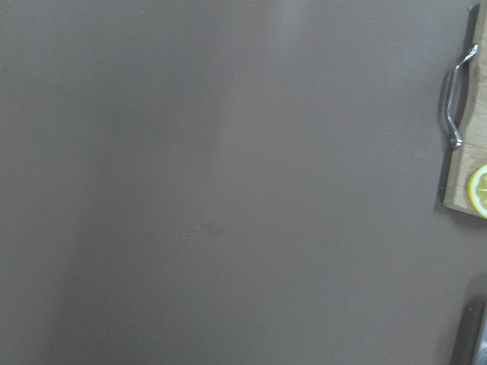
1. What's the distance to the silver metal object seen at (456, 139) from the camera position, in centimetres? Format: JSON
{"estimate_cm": 35.8}
